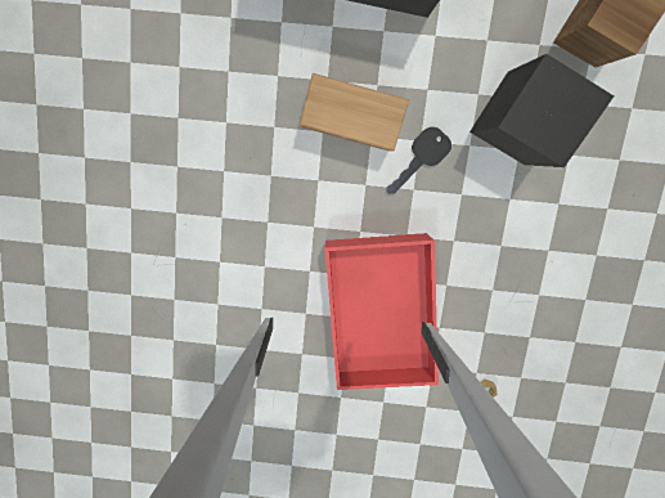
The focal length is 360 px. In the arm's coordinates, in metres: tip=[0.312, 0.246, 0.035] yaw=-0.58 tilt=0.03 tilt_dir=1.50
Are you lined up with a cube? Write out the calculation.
Cube: pixel (542, 112)
Spot straight below the gripper: (342, 256)
Error right in the image: about 0.112 m
Error up in the image: about 0.104 m
Image right, in the arm's axes = (cos(yaw), sin(yaw)) = (cos(-0.58), sin(-0.58)) = (0.836, -0.548)
Image up, in the arm's axes = (-sin(yaw), cos(yaw)) = (0.548, 0.836)
Move = error right * image right + error up * image up = 0.112 * (0.836, -0.548) + 0.104 * (0.548, 0.836) = (0.151, 0.026) m
Target = tip + move = (0.312, 0.246) + (0.151, 0.026) = (0.463, 0.272) m
Distance to move = sqrt(0.151^2 + 0.026^2) = 0.153 m
Lined up (within 0.02 m)? 0.153 >= 0.02, so no
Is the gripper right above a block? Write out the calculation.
Block: pixel (354, 112)
Spot straight below the gripper: (342, 256)
Error right in the image: about 0.003 m
Error up in the image: about 0.105 m
Image right, in the arm's axes = (cos(yaw), sin(yaw)) = (cos(-0.58), sin(-0.58)) = (0.836, -0.548)
Image up, in the arm's axes = (-sin(yaw), cos(yaw)) = (0.548, 0.836)
Move = error right * image right + error up * image up = 0.003 * (0.836, -0.548) + 0.105 * (0.548, 0.836) = (0.060, 0.086) m
Target = tip + move = (0.312, 0.246) + (0.060, 0.086) = (0.372, 0.332) m
Distance to move = sqrt(0.060^2 + 0.086^2) = 0.105 m
Lined up (within 0.02 m)? 0.105 >= 0.02, so no
